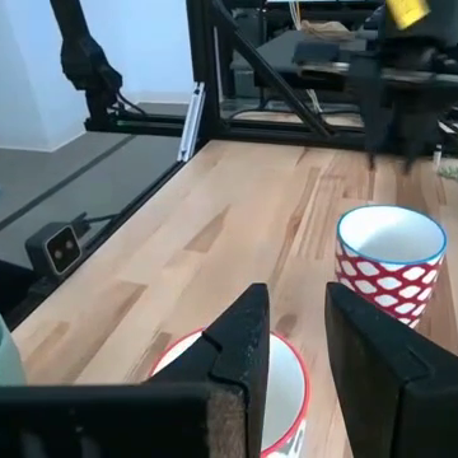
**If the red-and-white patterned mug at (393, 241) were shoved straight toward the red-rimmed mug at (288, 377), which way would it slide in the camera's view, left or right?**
Left

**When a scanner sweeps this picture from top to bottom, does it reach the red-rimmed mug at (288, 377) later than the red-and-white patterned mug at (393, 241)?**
Yes

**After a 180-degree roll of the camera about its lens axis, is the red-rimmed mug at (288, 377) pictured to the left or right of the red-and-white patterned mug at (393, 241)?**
Right

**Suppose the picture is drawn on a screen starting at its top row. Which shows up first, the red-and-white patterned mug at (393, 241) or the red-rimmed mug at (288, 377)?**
The red-and-white patterned mug

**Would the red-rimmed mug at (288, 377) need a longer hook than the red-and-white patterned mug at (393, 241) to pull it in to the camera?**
No

